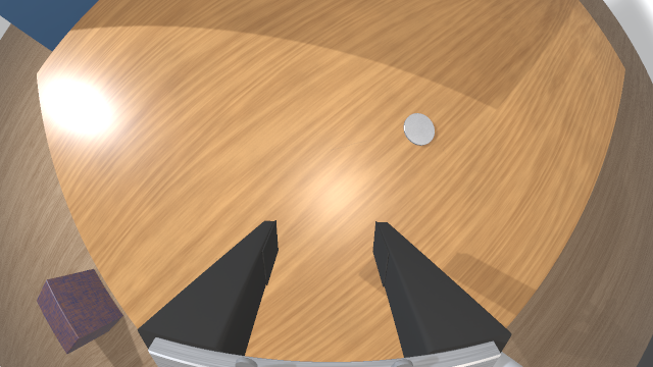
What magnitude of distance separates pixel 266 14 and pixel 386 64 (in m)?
0.106

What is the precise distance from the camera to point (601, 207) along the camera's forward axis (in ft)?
3.597

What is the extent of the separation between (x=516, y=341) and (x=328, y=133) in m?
1.616

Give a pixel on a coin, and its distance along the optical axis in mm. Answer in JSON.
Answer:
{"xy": [418, 128], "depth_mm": 173}

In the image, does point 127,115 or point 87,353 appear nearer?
point 127,115

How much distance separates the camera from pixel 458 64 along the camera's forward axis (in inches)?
7.20

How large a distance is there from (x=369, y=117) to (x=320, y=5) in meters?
0.109

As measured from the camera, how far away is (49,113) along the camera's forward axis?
165 millimetres

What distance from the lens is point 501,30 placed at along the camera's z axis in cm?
19.1

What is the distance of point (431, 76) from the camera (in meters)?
0.180

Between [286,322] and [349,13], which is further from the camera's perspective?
[349,13]

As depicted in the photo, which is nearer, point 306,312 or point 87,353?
point 306,312

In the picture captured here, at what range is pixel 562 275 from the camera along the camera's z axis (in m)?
1.040

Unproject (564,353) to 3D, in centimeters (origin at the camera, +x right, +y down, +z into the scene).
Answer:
(164.6, 117.4, 99.0)

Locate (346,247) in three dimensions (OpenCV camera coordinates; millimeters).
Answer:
(13, 41, 166)

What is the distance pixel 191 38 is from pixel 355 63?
0.139 meters

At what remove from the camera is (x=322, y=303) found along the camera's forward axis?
6.36 inches

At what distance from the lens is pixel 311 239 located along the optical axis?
0.165 meters
